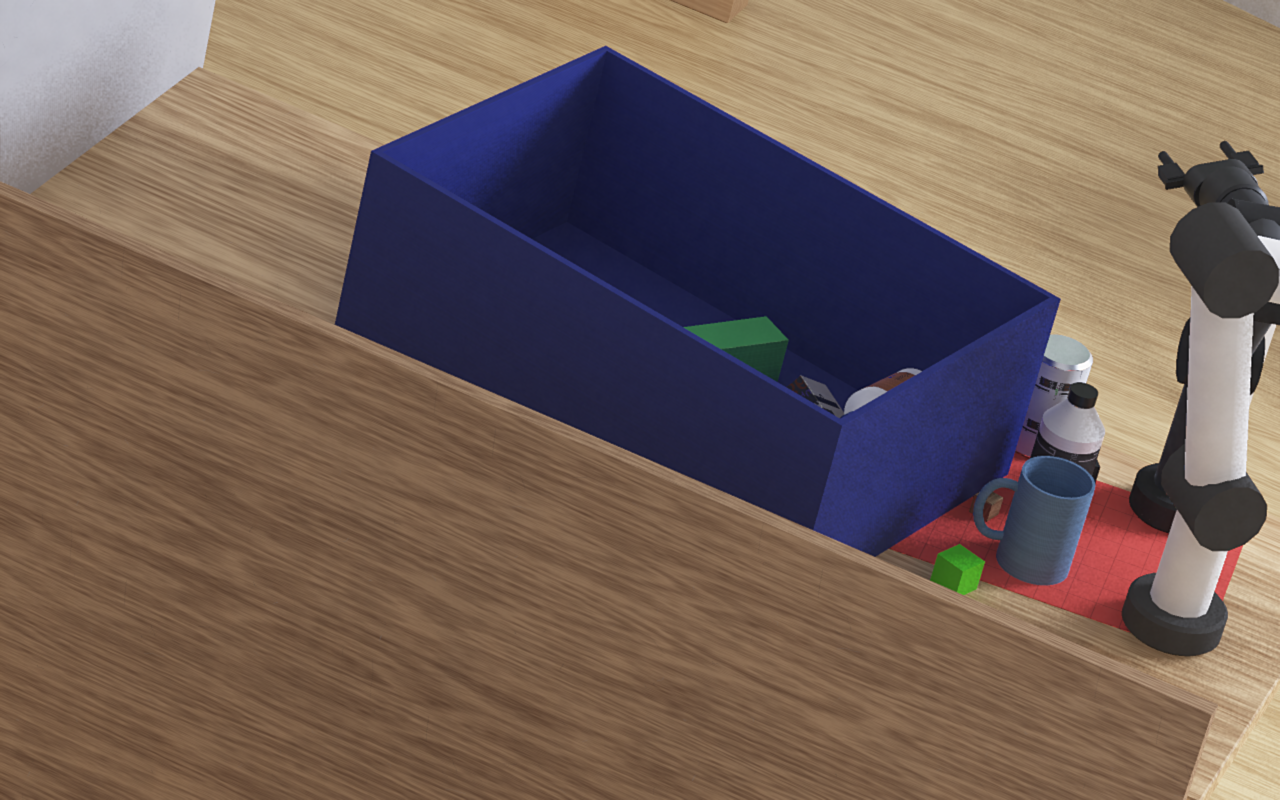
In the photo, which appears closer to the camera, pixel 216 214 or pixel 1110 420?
pixel 216 214

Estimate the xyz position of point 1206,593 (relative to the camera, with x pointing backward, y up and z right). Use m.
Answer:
(-4.899, -0.193, 0.566)

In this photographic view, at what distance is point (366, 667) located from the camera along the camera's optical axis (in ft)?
15.800

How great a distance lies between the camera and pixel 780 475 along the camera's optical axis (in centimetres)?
478.7

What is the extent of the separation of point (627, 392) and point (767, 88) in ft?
8.640

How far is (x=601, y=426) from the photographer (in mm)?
4906

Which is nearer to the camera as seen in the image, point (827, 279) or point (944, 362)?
point (944, 362)

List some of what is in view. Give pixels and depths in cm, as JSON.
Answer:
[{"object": "mug", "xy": [1040, 519], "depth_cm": 492.5}]

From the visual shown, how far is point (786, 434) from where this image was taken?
4765mm

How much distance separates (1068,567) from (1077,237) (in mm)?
2338

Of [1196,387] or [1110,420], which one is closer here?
[1196,387]

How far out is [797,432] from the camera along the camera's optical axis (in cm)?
475.6

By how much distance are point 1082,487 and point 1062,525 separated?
6.0cm

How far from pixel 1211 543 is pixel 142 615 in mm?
1067

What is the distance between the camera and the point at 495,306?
4.940 m

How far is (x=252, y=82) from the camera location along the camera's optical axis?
713.6cm

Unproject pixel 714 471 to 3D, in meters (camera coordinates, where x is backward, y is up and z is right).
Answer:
(-4.836, -0.071, 0.074)

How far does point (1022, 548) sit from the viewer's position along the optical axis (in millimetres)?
4949
